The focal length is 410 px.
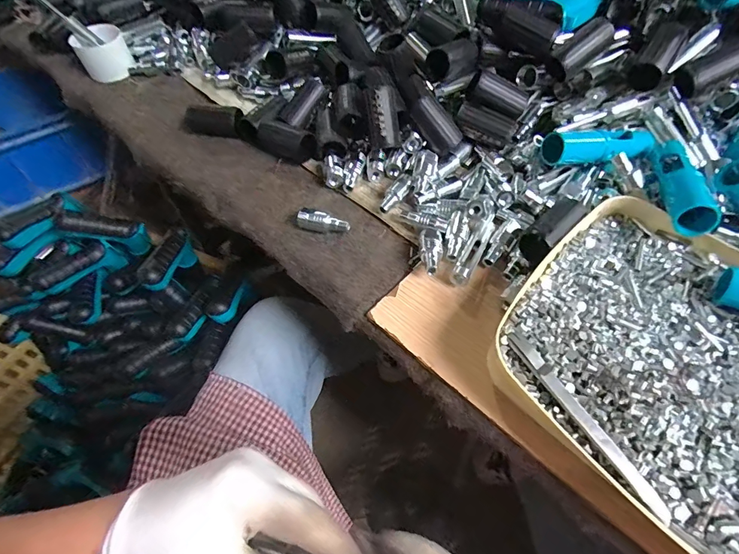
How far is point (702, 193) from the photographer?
0.32m

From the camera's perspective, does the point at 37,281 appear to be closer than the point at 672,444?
No

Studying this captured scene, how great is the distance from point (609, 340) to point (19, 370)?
2.972ft

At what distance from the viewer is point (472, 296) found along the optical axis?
1.220 ft

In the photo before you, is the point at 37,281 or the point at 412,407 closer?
the point at 37,281

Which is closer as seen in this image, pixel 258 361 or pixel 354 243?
pixel 354 243

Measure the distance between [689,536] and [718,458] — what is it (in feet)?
0.18

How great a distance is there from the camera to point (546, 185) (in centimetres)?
40.2

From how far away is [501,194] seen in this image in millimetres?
403

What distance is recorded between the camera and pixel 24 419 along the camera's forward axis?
2.530 feet

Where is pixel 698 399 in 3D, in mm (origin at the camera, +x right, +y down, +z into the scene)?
(225, 84, 275)

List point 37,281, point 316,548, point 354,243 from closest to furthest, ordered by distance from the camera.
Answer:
point 316,548
point 354,243
point 37,281

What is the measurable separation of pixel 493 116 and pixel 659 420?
338 millimetres

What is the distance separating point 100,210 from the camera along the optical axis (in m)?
0.78

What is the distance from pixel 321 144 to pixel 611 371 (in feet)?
1.23

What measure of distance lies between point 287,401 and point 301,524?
0.31 meters

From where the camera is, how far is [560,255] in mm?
341

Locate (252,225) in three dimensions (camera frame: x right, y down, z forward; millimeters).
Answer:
(-133, -58, 468)

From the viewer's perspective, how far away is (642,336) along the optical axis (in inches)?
11.84

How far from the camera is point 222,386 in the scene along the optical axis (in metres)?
0.49

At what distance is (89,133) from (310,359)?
66.5cm

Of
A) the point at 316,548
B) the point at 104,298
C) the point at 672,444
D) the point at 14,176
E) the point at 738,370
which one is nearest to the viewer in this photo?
the point at 316,548

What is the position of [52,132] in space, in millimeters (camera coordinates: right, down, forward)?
(-594, -271, 784)
